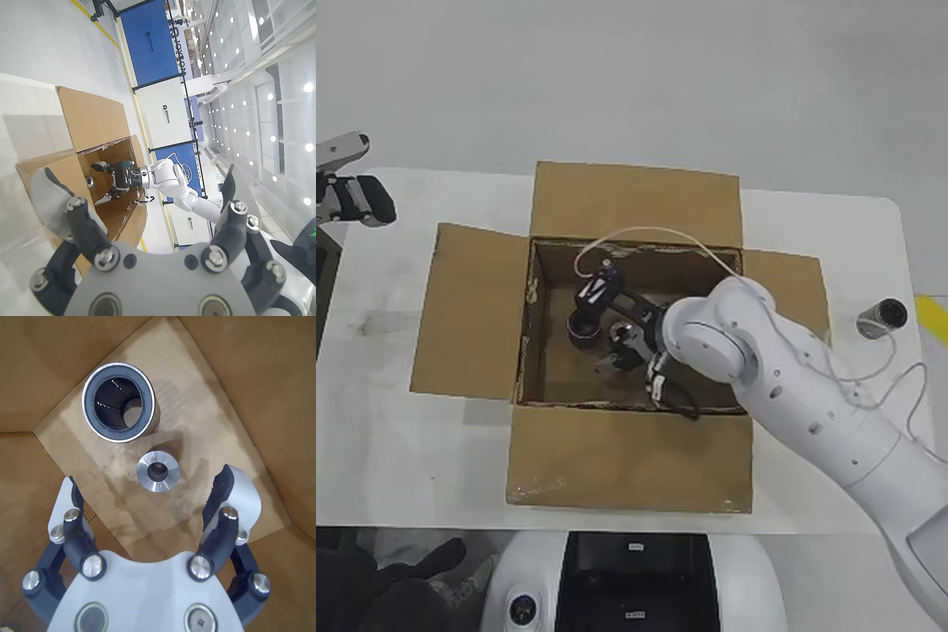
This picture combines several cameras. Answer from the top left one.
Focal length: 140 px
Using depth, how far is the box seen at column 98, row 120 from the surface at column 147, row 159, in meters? 2.989 m
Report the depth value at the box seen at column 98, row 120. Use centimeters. 34.4 cm
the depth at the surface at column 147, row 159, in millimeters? 3329 mm
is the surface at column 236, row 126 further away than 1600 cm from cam no
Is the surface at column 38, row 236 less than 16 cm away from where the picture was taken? no
